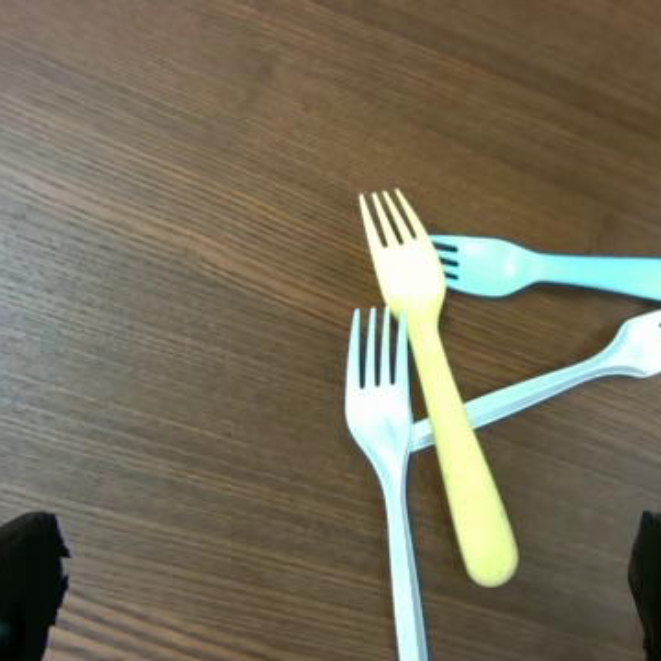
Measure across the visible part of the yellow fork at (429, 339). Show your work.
Actual size ≈ 16.1 cm
Edges: (385, 193), (503, 583)
Apparent size = √((503 - 385)² + (583 - 193)²) = 407 px
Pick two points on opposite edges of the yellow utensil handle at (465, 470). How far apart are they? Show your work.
Actual size ≈ 10.5 cm
Edges: (423, 322), (499, 585)
Apparent size = √((499 - 423)² + (585 - 322)²) = 274 px
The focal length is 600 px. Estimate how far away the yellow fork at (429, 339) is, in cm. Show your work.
Distance = focal length × actual size / apparent size = 600 × 16.1 / 407 = 23.7 cm
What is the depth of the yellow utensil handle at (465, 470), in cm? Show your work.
Distance = focal length × actual size / apparent size = 600 × 10.5 / 274 = 23.0 cm
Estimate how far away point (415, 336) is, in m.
0.232
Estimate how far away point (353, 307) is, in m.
0.243
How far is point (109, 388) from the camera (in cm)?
21.7
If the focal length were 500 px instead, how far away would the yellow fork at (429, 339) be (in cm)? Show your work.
Distance = focal length × actual size / apparent size = 500 × 16.1 / 407 = 19.8 cm
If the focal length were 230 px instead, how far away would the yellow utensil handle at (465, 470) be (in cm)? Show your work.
Distance = focal length × actual size / apparent size = 230 × 10.5 / 274 = 8.8 cm
